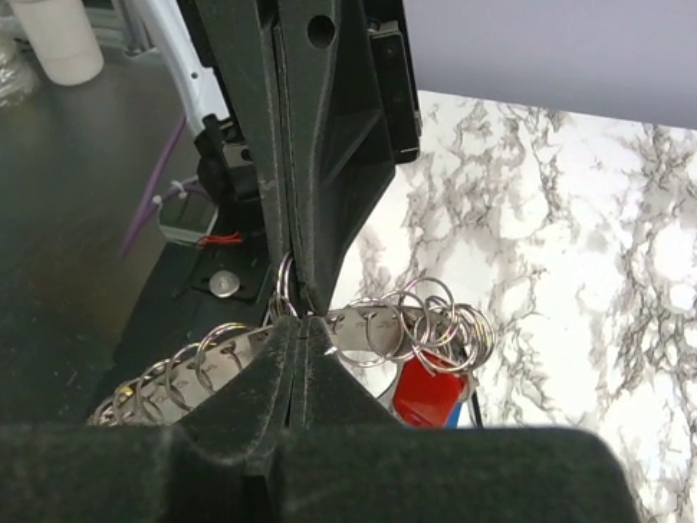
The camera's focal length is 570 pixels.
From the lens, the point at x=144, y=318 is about 0.533 m away.
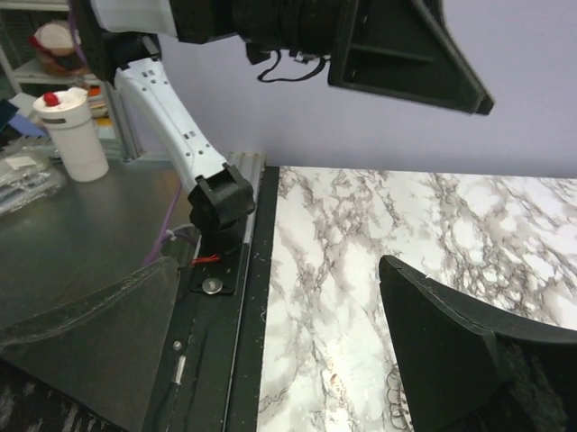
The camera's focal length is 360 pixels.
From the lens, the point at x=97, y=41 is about 0.456 m away.
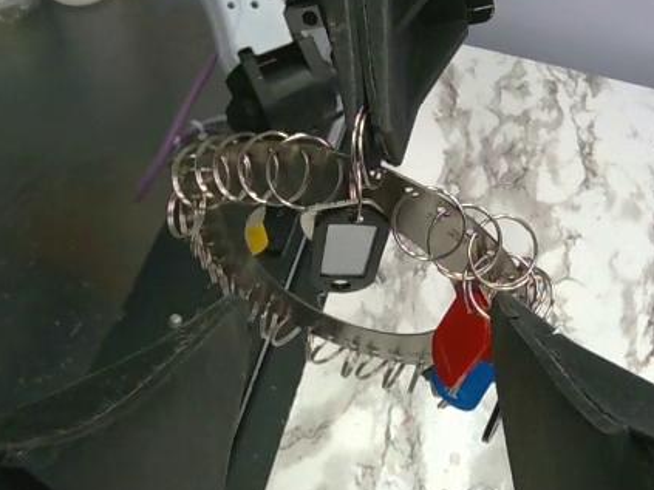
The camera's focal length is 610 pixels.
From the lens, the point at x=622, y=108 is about 0.670 m away.
